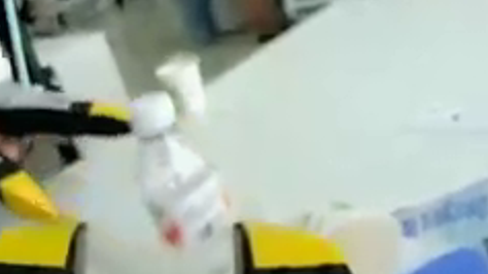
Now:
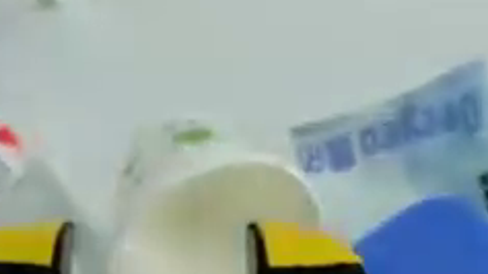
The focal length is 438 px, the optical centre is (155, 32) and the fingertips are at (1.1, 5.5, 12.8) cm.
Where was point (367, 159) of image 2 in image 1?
[422, 232]
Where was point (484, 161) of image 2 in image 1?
out of view
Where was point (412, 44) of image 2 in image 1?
[455, 171]
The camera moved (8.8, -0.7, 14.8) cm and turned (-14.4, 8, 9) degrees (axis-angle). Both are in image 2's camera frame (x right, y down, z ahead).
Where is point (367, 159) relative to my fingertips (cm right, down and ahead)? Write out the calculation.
Same point in image 1: (422, 232)
Lens distortion: too large to triangulate
Depth by eye ≈ 17.3 cm
Right of the camera ≈ 9.5 cm
Down from the camera ≈ 5.7 cm
Offset = (right, down, depth) − fingertips = (9.5, 5.7, 17.3) − (1.1, 5.5, 12.8) = (8.4, 0.2, 4.5) cm
Between the fingers? no
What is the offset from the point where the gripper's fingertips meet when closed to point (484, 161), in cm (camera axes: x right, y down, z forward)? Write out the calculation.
Same point in image 1: out of view, so can't triangulate
Depth by eye ≈ 13.3 cm
Right of the camera ≈ 13.2 cm
Down from the camera ≈ 5.2 cm
Offset = (right, down, depth) − fingertips = (13.2, 5.2, 13.3) − (1.1, 5.5, 12.8) = (12.1, -0.3, 0.5) cm
Between the fingers? no
